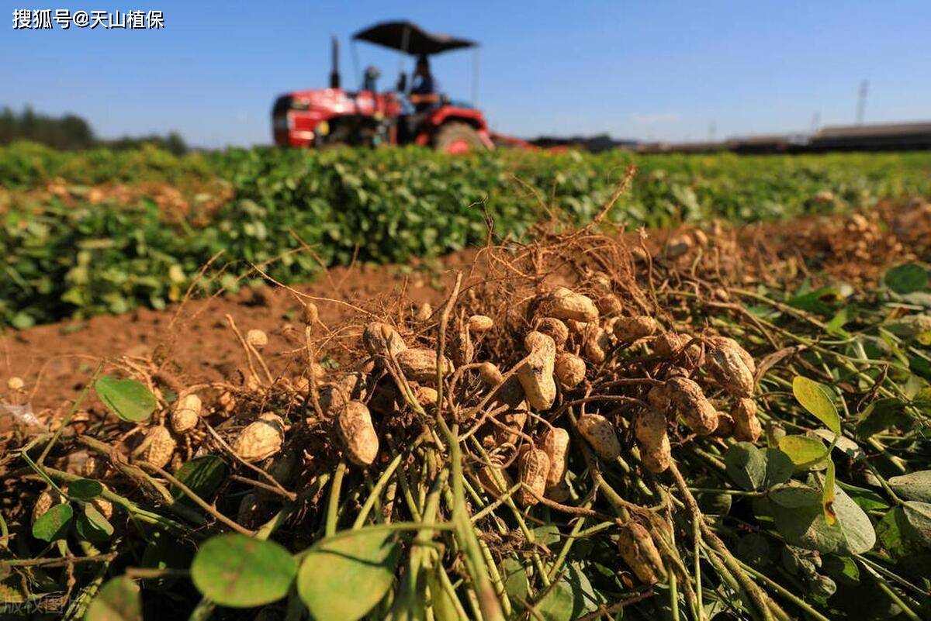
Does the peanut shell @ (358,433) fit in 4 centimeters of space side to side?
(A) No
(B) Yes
B
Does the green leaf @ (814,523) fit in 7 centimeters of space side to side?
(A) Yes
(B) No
A
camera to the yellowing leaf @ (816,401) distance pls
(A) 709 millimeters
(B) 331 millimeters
B
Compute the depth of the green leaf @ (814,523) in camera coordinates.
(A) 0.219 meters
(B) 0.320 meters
B
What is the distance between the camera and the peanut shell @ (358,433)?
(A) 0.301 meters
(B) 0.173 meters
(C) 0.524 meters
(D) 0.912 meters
A
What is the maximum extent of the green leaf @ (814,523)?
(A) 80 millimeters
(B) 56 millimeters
B
